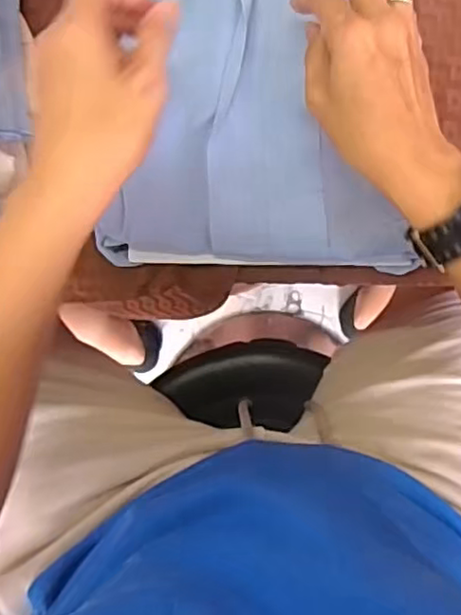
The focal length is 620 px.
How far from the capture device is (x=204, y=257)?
17.49 inches

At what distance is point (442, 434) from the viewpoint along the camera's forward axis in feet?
1.674

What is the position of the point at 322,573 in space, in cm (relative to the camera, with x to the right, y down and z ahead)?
(4.5, 12.3, 31.4)

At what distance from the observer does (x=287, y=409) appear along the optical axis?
1.986 feet

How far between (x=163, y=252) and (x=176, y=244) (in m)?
0.012

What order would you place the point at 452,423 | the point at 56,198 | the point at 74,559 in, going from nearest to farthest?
the point at 56,198, the point at 74,559, the point at 452,423

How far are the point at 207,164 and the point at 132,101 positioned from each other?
4.55 inches

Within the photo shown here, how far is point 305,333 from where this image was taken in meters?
1.091

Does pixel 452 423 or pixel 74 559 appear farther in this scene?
pixel 452 423

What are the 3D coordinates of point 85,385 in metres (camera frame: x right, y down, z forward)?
(-0.120, 0.062, 0.559)

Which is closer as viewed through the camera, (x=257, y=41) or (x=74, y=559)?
(x=257, y=41)

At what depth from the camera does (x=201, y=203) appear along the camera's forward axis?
43.0 cm

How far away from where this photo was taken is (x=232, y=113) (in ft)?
1.375

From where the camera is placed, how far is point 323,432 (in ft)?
1.724

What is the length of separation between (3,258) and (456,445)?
0.375 meters

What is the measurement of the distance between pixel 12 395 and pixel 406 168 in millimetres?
237

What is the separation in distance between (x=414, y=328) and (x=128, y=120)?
34.5 centimetres

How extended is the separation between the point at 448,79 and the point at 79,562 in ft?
1.423

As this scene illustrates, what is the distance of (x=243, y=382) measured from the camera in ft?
2.023

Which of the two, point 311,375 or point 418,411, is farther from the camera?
point 311,375

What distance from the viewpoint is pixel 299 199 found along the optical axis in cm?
42.7

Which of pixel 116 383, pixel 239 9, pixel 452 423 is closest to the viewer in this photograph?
pixel 239 9

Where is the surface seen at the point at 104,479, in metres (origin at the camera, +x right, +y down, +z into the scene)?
(-0.096, 0.132, 0.533)
